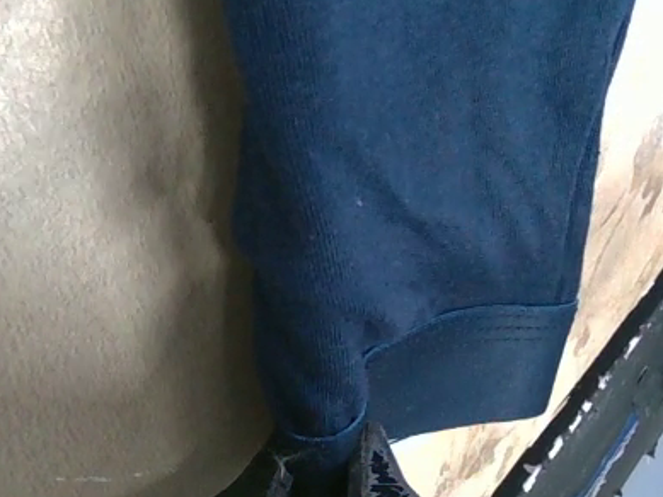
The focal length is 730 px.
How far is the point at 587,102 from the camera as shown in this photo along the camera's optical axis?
5.93 inches

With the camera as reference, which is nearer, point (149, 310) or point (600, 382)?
point (149, 310)

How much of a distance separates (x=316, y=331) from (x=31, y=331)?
41 mm

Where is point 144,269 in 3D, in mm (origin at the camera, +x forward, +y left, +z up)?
(109, 27, -3)

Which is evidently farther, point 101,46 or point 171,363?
point 171,363

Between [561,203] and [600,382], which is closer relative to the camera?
[561,203]

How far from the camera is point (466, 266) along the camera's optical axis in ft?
0.477

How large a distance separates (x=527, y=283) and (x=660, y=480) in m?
0.395

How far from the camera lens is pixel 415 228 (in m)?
0.130

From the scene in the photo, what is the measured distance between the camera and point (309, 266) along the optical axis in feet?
0.371

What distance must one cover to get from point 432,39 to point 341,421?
0.065 m

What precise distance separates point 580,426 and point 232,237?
0.765 feet

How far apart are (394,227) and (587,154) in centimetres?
5.5

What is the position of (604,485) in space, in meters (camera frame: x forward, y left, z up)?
(0.352, -0.138, -0.120)

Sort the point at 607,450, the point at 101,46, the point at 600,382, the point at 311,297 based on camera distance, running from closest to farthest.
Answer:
the point at 101,46
the point at 311,297
the point at 600,382
the point at 607,450

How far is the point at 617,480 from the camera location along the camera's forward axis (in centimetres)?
37.1

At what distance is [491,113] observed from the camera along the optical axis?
0.137 meters

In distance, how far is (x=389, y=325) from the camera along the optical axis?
13.1 cm

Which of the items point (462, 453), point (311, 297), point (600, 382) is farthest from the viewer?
point (600, 382)

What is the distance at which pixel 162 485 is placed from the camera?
0.126 metres

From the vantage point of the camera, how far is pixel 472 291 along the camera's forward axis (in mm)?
151

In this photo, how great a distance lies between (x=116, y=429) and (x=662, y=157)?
237mm

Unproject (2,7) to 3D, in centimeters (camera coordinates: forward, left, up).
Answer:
(8.5, 3.6, 2.6)
